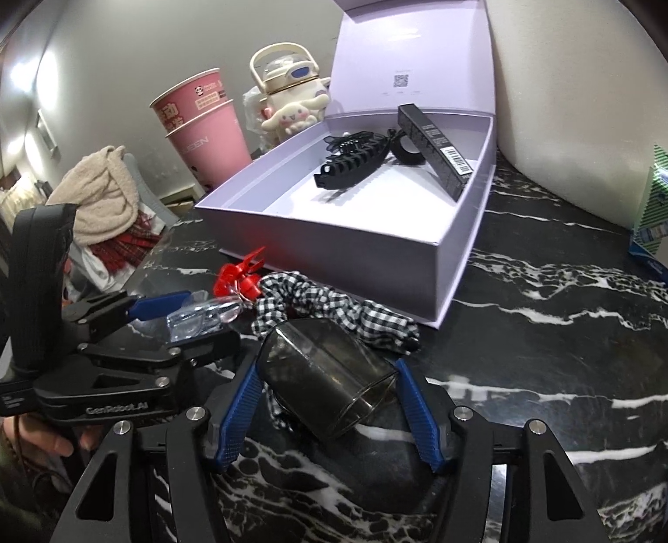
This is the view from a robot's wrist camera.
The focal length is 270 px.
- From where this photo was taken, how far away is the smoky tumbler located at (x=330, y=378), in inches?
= 3.3
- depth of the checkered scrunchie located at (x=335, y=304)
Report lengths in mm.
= 146
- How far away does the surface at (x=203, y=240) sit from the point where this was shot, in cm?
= 30.0
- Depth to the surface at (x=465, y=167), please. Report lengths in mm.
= 190
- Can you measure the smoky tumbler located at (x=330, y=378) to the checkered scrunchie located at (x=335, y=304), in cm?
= 6.4
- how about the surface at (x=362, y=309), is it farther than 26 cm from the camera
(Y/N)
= N
